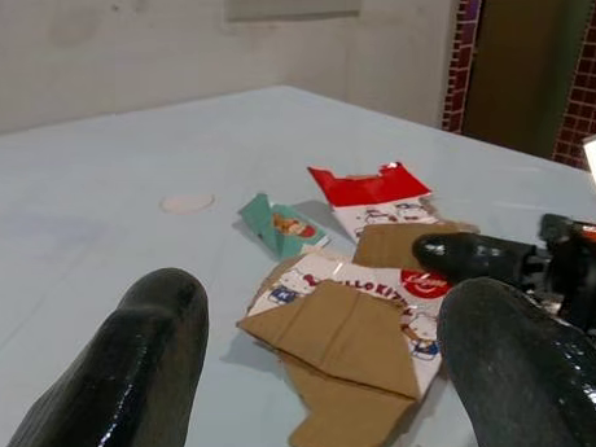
Q: From the camera's point of view, which is nearer: the cardboard seen at (346,347) or the spot at pixel (353,274)?
Options: the spot at pixel (353,274) | the cardboard seen at (346,347)
A: the cardboard seen at (346,347)
Q: The spot at pixel (408,340) closer than the spot at pixel (588,318)?
Options: Yes | No
A: No
Q: Estimate the distance from the camera to the spot at pixel (153,30).
Options: 541 millimetres | 873 millimetres
A: 873 millimetres
Q: What's the distance between the spot at pixel (390,184) and the spot at pixel (511,197)?
Options: 118 millimetres | 466 millimetres | 234 millimetres
A: 118 millimetres
Q: Estimate the camera's range to the spot at pixel (5,401).
Options: 280 millimetres | 973 millimetres | 522 millimetres
A: 280 millimetres
Q: Tell me if the spot at pixel (511,197) is beyond 1000 millimetres from the camera.
Options: No | Yes
A: No
